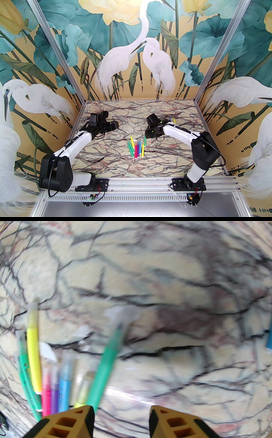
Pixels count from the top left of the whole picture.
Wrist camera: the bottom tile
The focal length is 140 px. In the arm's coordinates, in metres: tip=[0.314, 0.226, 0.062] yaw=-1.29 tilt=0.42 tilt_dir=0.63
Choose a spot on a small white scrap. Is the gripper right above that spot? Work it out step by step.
Small white scrap: at (47, 351)
Spot straight below the gripper: (133, 370)
Offset right in the picture ≈ -0.114 m
Offset up in the picture ≈ 0.016 m
Picture right, in the arm's axes = (cos(yaw), sin(yaw)) = (cos(-1.29), sin(-1.29)) = (0.277, -0.961)
Picture up, in the arm's axes = (-sin(yaw), cos(yaw)) = (0.961, 0.277)
Move = offset right × picture right + offset up × picture up = -0.114 × (0.277, -0.961) + 0.016 × (0.961, 0.277) = (-0.016, 0.114) m
Target = tip + move = (0.314, 0.226) + (-0.016, 0.114) = (0.298, 0.340) m
Distance to move = √((-0.016)² + 0.114²) = 0.115 m
Lined up (within 0.02 m)? 0.115 ≥ 0.02, so no
